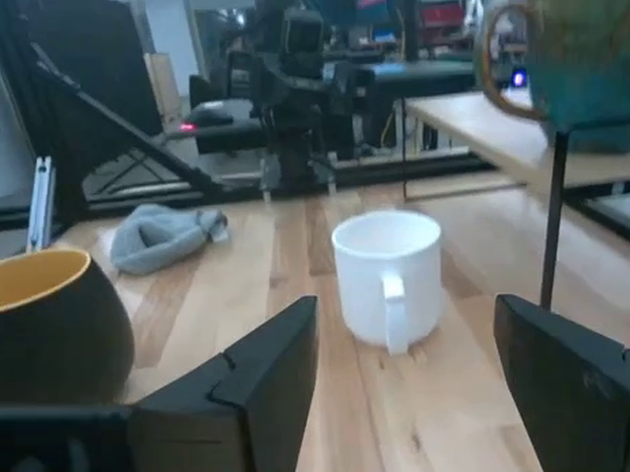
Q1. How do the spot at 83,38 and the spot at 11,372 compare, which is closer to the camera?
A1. the spot at 11,372

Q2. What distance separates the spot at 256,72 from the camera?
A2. approx. 55.1 cm

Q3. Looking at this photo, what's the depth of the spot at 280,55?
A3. approx. 54.5 cm

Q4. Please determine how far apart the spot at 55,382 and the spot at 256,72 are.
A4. approx. 39.9 cm

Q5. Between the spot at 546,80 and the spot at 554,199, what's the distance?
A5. approx. 8.7 cm

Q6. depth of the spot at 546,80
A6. approx. 27.8 cm

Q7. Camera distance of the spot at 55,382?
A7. approx. 29.6 cm

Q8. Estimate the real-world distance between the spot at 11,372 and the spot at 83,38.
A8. approx. 407.3 cm

